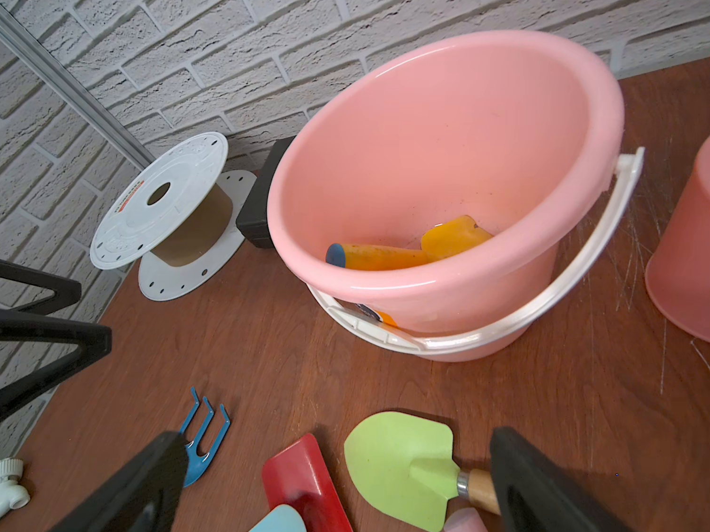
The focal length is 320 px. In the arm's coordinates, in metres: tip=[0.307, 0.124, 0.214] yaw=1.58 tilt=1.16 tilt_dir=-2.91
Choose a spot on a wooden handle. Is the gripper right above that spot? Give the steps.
Wooden handle: pixel (481, 489)
Going straight down, the gripper lands at: (460, 495)
Gap right in the picture ≈ 0.016 m
Gap up in the picture ≈ 0.003 m
Picture right, in the arm's axes = (cos(yaw), sin(yaw)) = (cos(1.58), sin(1.58)) = (-0.009, 1.000)
Picture up, in the arm's axes = (-sin(yaw), cos(yaw)) = (-1.000, -0.009)
Move = gap right × picture right + gap up × picture up = 0.016 × (-0.009, 1.000) + 0.003 × (-1.000, -0.009) = (-0.003, 0.016) m
Target = tip + move = (0.307, 0.124) + (-0.003, 0.016) = (0.304, 0.140) m
Distance to move = √((-0.003)² + 0.016²) = 0.016 m
Lined up (within 0.02 m)? 0.016 < 0.02, so yes
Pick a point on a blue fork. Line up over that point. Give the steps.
Blue fork: pixel (198, 466)
Going straight down, the gripper lands at: (460, 495)
Gap right in the picture ≈ -0.288 m
Gap up in the picture ≈ 0.033 m
Picture right, in the arm's axes = (cos(yaw), sin(yaw)) = (cos(1.58), sin(1.58)) = (-0.009, 1.000)
Picture up, in the arm's axes = (-sin(yaw), cos(yaw)) = (-1.000, -0.009)
Move = gap right × picture right + gap up × picture up = -0.288 × (-0.009, 1.000) + 0.033 × (-1.000, -0.009) = (-0.030, -0.288) m
Target = tip + move = (0.307, 0.124) + (-0.030, -0.288) = (0.277, -0.164) m
Distance to move = √((-0.030)² + (-0.288)²) = 0.290 m
Lined up to begin with (within 0.02 m)? 0.290 ≥ 0.02, so no
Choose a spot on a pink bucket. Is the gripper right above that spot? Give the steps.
Pink bucket: pixel (481, 127)
Going straight down, the gripper lands at: (460, 495)
Gap right in the picture ≈ 0.085 m
Gap up in the picture ≈ 0.226 m
Picture right, in the arm's axes = (cos(yaw), sin(yaw)) = (cos(1.58), sin(1.58)) = (-0.009, 1.000)
Picture up, in the arm's axes = (-sin(yaw), cos(yaw)) = (-1.000, -0.009)
Move = gap right × picture right + gap up × picture up = 0.085 × (-0.009, 1.000) + 0.226 × (-1.000, -0.009) = (-0.227, 0.083) m
Target = tip + move = (0.307, 0.124) + (-0.227, 0.083) = (0.080, 0.207) m
Distance to move = √((-0.227)² + 0.083²) = 0.242 m
Lined up (within 0.02 m)? 0.242 ≥ 0.02, so no
